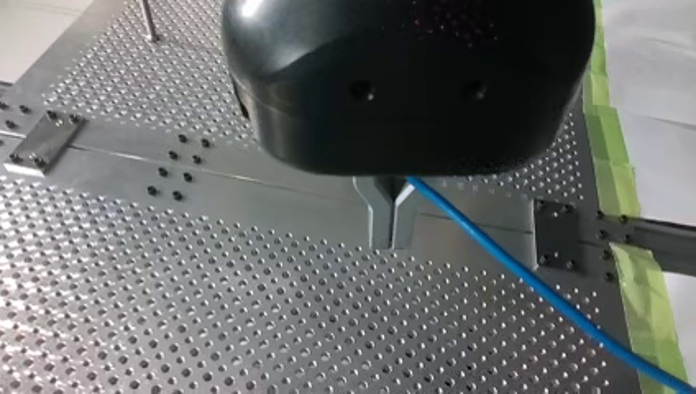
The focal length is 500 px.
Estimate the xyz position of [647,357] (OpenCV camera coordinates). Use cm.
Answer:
(29.5, 14.5, 50.2)

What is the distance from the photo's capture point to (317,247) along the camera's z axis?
55.2 centimetres

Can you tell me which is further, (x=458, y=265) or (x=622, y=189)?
(x=622, y=189)

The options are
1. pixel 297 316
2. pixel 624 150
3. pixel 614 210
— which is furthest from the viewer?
pixel 624 150

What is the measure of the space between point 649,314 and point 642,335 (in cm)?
2.9

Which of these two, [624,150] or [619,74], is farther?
[619,74]

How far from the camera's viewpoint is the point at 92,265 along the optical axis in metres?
0.516

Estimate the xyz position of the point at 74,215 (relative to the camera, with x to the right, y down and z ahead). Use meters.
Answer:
(-0.307, 0.004, 0.552)

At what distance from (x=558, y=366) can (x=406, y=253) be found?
0.619ft

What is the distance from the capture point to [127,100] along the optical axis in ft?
2.207

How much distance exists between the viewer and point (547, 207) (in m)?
0.608

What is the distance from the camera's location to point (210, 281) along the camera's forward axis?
0.516 metres

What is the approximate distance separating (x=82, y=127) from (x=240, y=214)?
24.8 centimetres

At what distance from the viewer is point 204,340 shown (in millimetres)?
476

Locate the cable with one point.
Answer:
(535, 281)

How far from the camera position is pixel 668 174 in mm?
667

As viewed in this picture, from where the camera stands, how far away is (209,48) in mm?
759

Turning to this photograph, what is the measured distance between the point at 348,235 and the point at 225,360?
0.188 m
